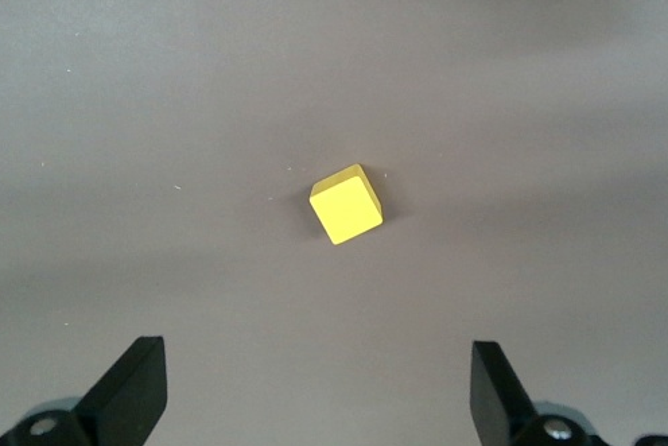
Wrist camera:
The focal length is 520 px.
So if I just push forward from here, do I pass within 3 cm of the yellow block? yes
how far till the fingertips are even with the yellow block
Report lengths in cm. Leave out the unit. 29.1
